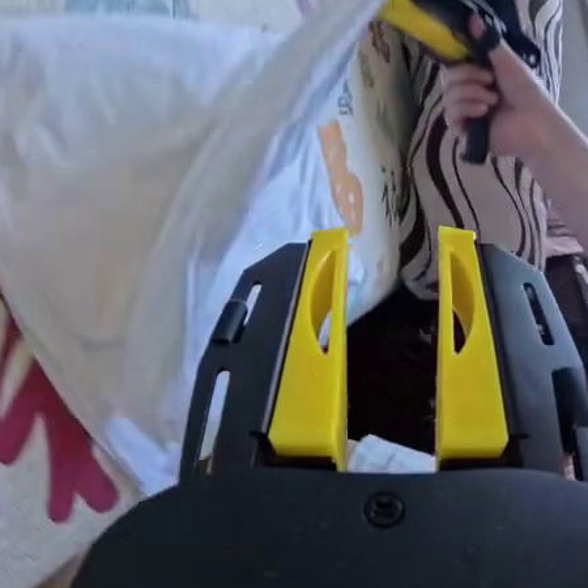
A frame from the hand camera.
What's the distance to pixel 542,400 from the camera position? about 6.2 centimetres
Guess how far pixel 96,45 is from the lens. about 20.5 centimetres
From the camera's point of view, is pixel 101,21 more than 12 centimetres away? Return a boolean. true
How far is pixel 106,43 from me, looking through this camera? about 21.0 centimetres
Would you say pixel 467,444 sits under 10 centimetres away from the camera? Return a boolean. true
